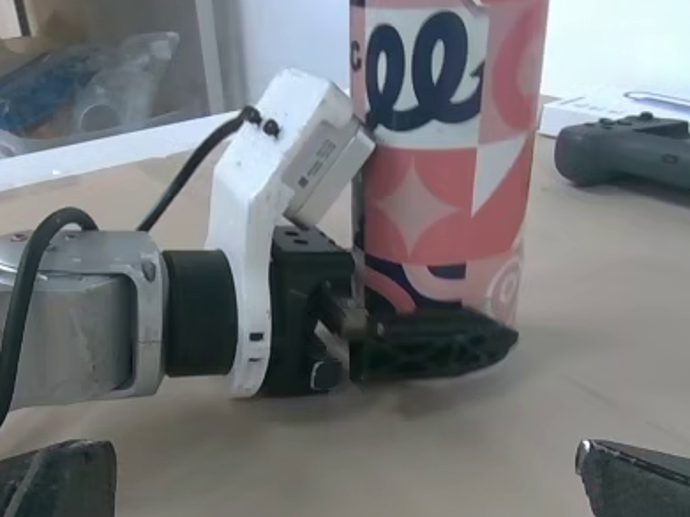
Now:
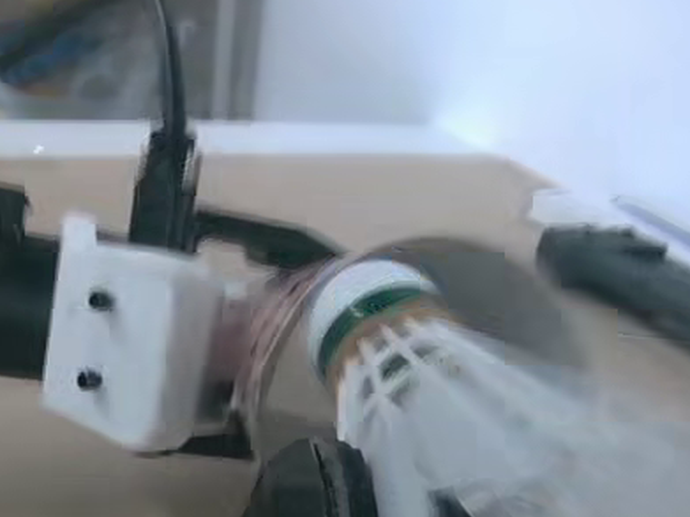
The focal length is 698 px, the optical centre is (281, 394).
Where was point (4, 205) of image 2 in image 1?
moved
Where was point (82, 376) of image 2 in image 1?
moved
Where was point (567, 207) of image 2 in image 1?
[580, 110]
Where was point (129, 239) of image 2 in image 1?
moved
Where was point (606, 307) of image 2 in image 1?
[639, 193]
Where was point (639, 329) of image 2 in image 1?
[677, 205]
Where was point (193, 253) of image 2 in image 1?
moved
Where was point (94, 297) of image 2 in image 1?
moved
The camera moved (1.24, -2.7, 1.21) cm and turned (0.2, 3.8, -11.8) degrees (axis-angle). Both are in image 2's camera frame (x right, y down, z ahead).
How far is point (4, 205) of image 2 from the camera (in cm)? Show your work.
In image 1: it moved, so can't triangulate
Depth ≈ 22.1 cm
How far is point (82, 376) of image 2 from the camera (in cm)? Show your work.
In image 1: it moved, so can't triangulate
Depth ≈ 18.8 cm
